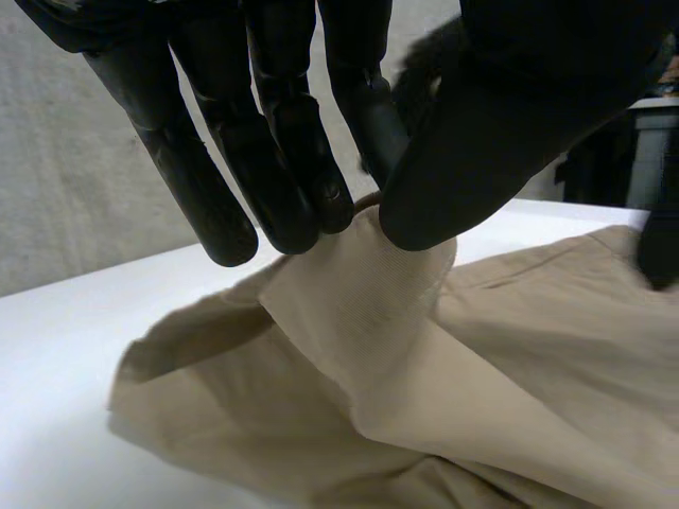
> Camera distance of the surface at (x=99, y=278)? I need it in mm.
Maybe 510 mm.
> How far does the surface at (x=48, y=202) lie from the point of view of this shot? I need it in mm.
482 mm or so.
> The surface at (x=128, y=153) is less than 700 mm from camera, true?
Yes
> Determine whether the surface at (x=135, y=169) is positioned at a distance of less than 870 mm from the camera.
Yes
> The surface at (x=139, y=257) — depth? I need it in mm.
The camera is 566 mm from the surface at (x=139, y=257).
